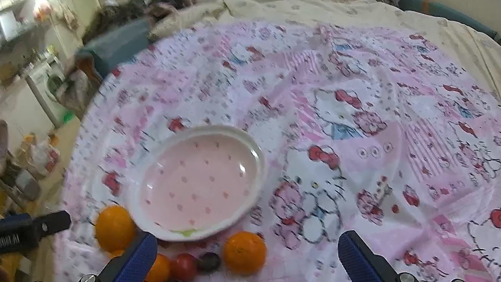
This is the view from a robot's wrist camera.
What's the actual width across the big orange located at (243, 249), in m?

0.042 m.

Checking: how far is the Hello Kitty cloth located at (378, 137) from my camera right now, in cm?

28.2 cm.

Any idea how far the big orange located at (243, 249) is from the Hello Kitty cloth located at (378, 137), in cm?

24.7 cm.

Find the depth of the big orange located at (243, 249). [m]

0.198 m.

